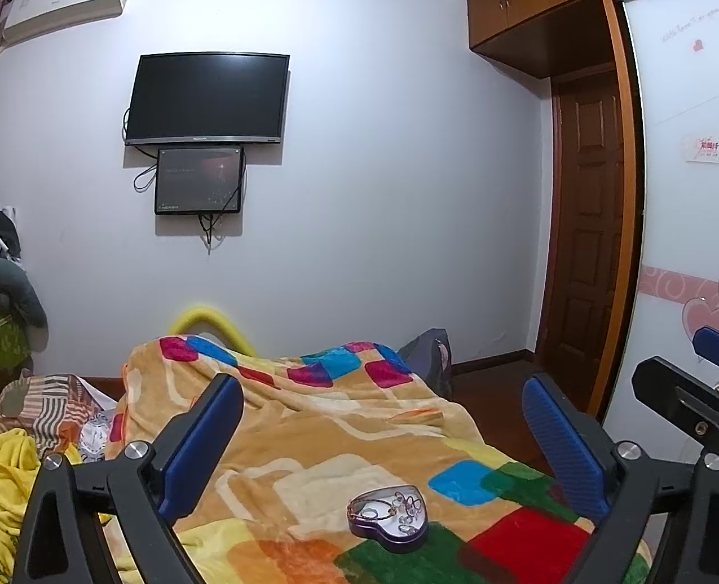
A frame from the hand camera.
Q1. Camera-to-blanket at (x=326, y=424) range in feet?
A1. 1.9

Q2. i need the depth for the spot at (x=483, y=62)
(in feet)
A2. 5.6

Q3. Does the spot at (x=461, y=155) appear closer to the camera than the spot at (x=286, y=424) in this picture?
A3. no

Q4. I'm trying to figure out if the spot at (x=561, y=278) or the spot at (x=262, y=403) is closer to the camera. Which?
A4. spot at (x=262, y=403)

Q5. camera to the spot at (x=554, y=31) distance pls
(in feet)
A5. 3.9

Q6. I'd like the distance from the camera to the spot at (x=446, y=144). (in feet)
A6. 5.7

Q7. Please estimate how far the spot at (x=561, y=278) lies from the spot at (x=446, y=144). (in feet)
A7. 3.7

